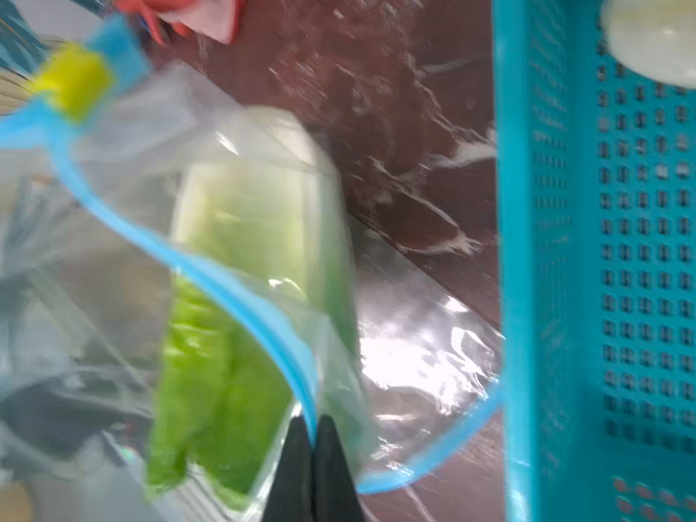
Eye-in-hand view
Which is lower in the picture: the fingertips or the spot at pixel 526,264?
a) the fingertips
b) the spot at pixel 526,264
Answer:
a)
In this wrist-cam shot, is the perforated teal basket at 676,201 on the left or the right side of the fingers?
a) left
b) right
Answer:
b)
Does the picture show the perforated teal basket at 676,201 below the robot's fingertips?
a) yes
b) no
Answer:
b)
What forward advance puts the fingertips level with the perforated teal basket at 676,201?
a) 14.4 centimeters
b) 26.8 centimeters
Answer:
a)
